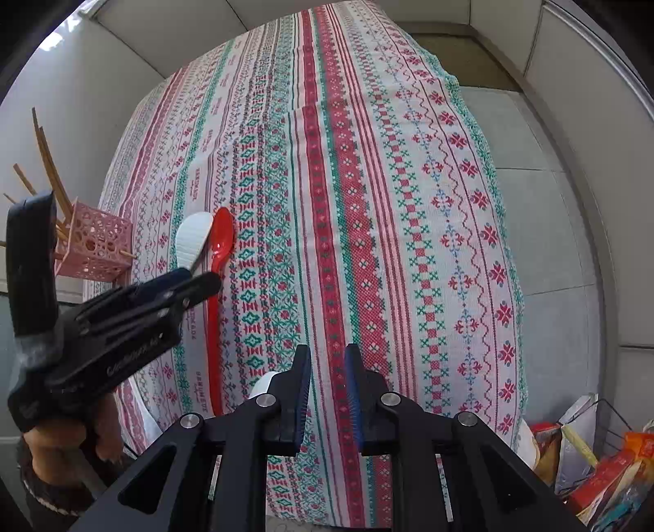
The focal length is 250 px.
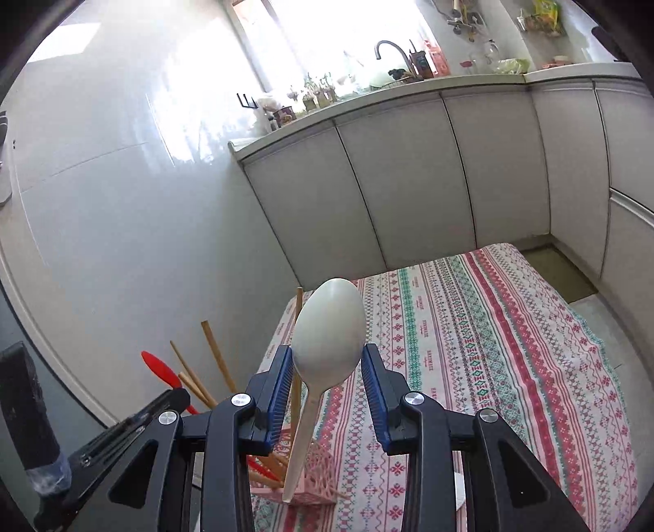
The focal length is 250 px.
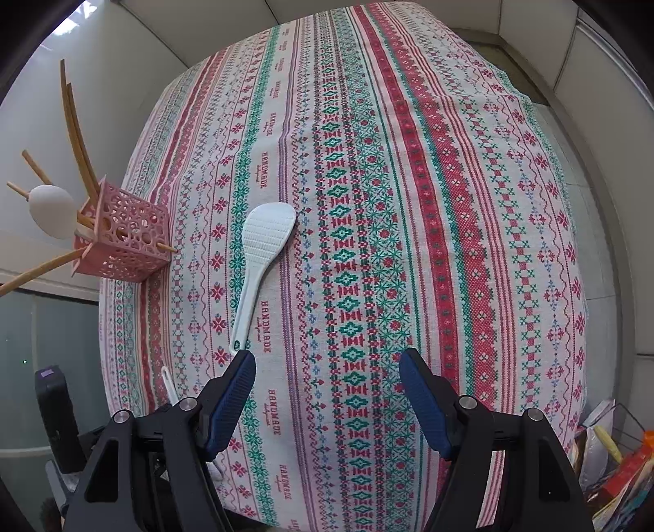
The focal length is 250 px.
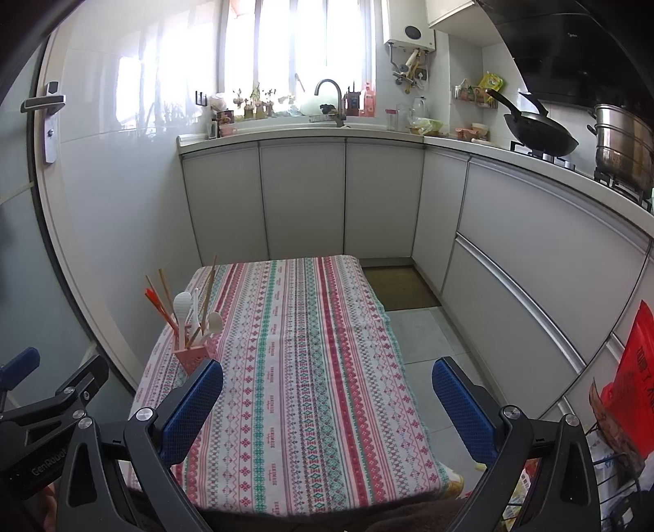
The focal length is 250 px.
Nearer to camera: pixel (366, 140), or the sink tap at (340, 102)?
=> pixel (366, 140)
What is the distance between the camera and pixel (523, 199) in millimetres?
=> 530
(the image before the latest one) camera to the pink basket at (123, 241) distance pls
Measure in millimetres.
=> 173
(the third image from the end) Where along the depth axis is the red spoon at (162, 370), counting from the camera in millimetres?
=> 166
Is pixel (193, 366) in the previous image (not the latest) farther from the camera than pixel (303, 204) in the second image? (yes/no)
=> no
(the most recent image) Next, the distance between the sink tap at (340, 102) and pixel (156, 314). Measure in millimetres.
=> 1501
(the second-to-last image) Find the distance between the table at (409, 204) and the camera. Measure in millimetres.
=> 176
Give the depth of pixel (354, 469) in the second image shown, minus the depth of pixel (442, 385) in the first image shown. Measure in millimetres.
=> 97
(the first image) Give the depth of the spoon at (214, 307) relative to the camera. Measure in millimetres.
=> 208
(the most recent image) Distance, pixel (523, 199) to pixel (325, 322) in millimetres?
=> 670
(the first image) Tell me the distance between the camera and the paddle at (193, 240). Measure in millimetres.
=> 213
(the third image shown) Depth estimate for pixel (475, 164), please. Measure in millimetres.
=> 164
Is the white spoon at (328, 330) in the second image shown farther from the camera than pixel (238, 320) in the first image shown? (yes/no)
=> no
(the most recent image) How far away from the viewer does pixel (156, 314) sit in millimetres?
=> 818
